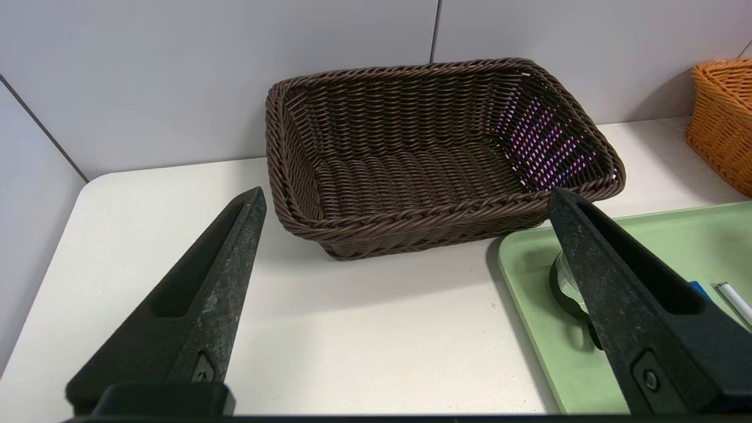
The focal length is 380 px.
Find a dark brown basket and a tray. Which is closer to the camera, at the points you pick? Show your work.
Dark brown basket: at (421, 153), depth ≈ 45.6 cm
Tray: at (698, 238), depth ≈ 39.2 cm
Comparison: 39.2 < 45.6
Closer to the camera: tray
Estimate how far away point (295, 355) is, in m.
0.315
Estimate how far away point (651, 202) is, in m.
0.429
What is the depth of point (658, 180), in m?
0.451
